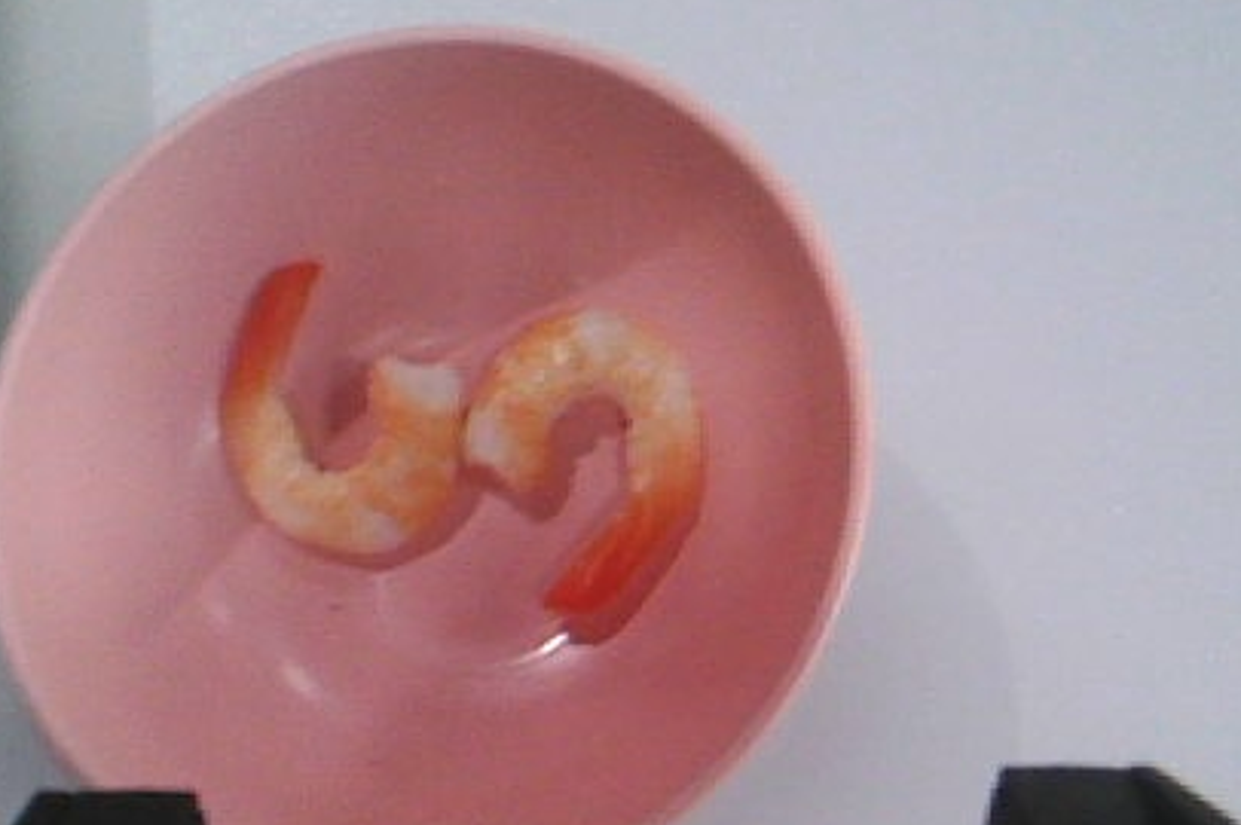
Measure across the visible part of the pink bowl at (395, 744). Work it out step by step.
Real size ≈ 13.1 cm
Opposite edges: (80, 223), (774, 714)
Apparent size = √((774 − 80)² + (714 − 223)²) = 850 px
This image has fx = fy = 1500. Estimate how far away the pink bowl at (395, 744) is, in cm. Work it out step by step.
Depth = focal length × real size / apparent size = 1500 × 13.1 / 850 = 23.1 cm
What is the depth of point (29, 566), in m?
0.228
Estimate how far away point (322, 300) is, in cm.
26.5
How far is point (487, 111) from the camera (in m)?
0.245
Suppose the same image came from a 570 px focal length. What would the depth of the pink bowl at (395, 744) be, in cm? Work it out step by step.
Depth = focal length × real size / apparent size = 570 × 13.1 / 850 = 8.8 cm
